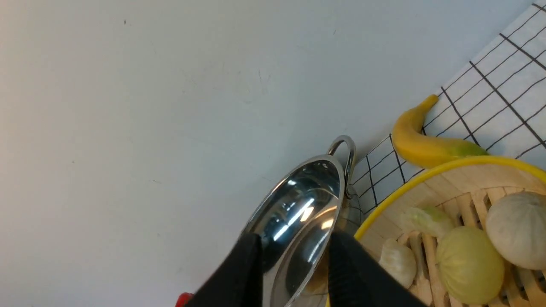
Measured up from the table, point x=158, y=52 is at 0.339 metres.
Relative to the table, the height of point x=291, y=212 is 0.035 metres.
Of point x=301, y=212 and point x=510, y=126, point x=510, y=126 is lower.
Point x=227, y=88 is 0.232 metres above the table.
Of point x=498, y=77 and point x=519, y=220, point x=519, y=220 is higher.
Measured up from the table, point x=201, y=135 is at 0.219 metres.
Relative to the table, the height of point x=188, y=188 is 0.178 metres.
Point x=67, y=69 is 0.433 metres above the table.
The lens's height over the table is 0.273 metres.
